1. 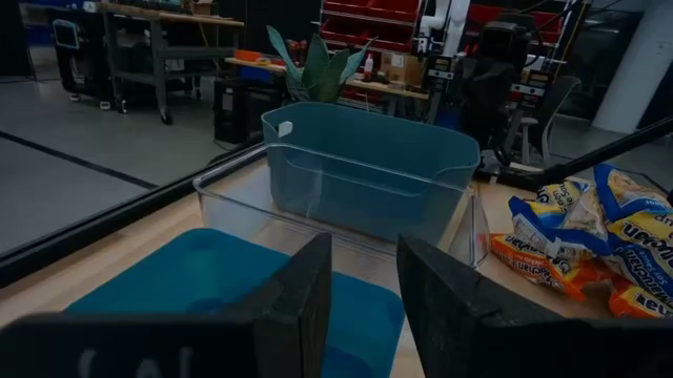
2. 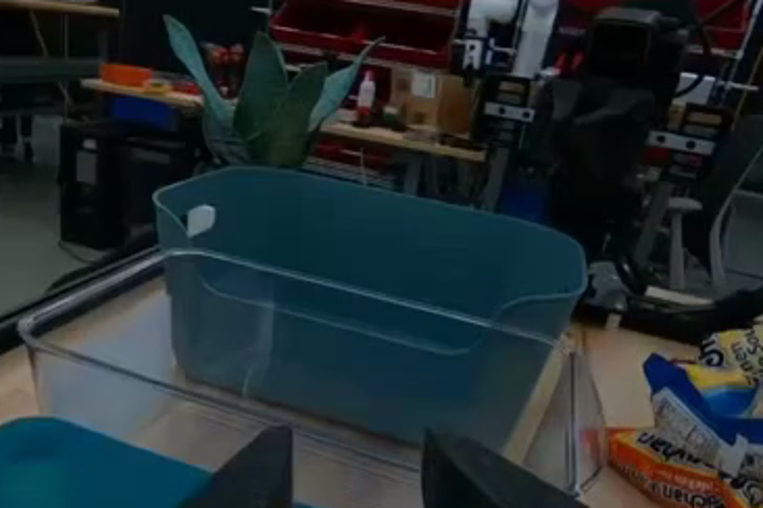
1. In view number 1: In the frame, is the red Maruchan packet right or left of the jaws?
Right.
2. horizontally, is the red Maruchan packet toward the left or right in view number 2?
Right.
